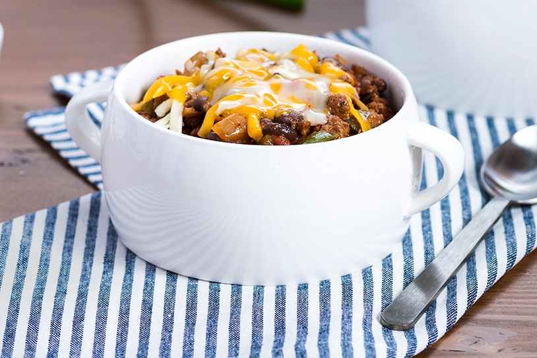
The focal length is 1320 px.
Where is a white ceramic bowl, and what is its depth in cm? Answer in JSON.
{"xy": [260, 181], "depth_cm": 47.1}
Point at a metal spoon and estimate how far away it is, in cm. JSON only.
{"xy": [508, 186], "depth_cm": 55.3}
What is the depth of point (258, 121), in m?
0.49
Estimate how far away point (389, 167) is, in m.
0.48
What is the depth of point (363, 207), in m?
0.48
